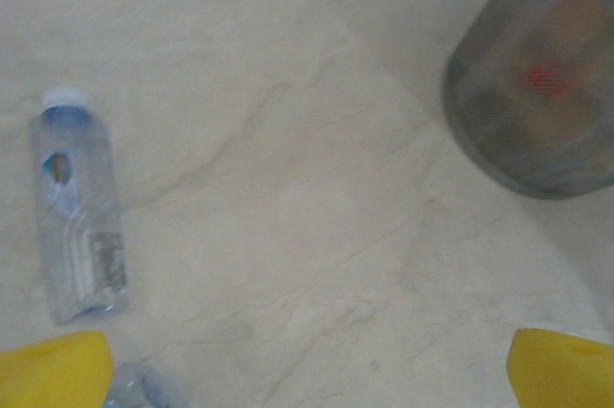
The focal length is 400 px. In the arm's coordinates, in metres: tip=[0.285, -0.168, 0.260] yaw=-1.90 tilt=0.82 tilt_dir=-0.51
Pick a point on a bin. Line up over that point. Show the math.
Bin: pixel (554, 79)
Spot straight below the gripper: (252, 348)
Gap right in the image ≈ 0.219 m
Gap up in the image ≈ 0.193 m
Image right, in the arm's axes = (cos(yaw), sin(yaw)) = (cos(-1.90), sin(-1.90)) = (-0.323, -0.946)
Image up, in the arm's axes = (-sin(yaw), cos(yaw)) = (0.946, -0.323)
Move = gap right × image right + gap up × image up = 0.219 × (-0.323, -0.946) + 0.193 × (0.946, -0.323) = (0.112, -0.270) m
New position = tip + move = (0.285, -0.168) + (0.112, -0.270) = (0.397, -0.438) m
Length of the move = √(0.112² + (-0.270)²) = 0.292 m
Already lined up (within 0.02 m)? 0.292 ≥ 0.02, so no
